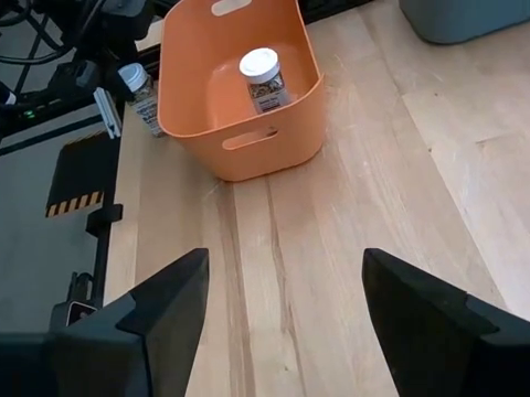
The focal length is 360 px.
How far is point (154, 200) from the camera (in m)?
0.49
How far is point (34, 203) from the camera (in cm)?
193.3
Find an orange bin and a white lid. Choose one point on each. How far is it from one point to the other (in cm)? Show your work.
Orange bin: pixel (208, 111), depth ≈ 53.5 cm
White lid: pixel (258, 66), depth ≈ 39.6 cm
Difference across the image ≈ 7.5 cm
Depth difference = 53.5 - 39.6 = 13.9 cm
Total distance = √(difference across the image² + depth difference²) = √(7.5² + 13.9²) = 15.8 cm
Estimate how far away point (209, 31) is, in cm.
54.3
